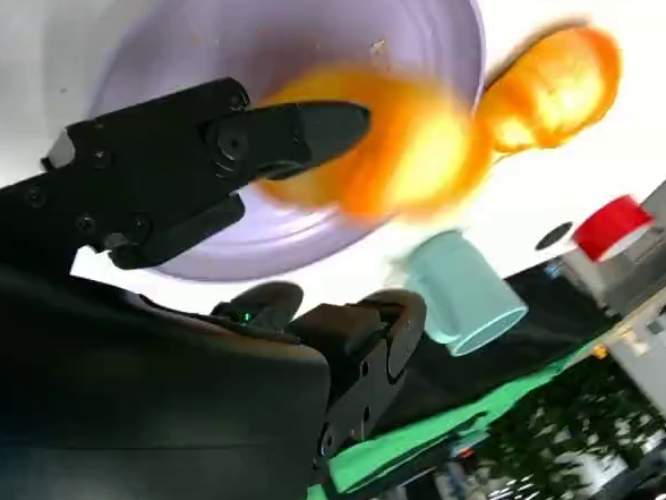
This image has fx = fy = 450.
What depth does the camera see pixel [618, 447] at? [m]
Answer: 3.375 metres
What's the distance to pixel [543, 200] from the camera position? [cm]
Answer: 47.0 centimetres
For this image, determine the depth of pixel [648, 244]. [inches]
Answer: 70.6 inches
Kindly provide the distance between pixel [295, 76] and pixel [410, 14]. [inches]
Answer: 2.3 inches
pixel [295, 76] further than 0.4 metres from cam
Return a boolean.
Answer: False
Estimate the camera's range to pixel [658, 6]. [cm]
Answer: 29.4 centimetres
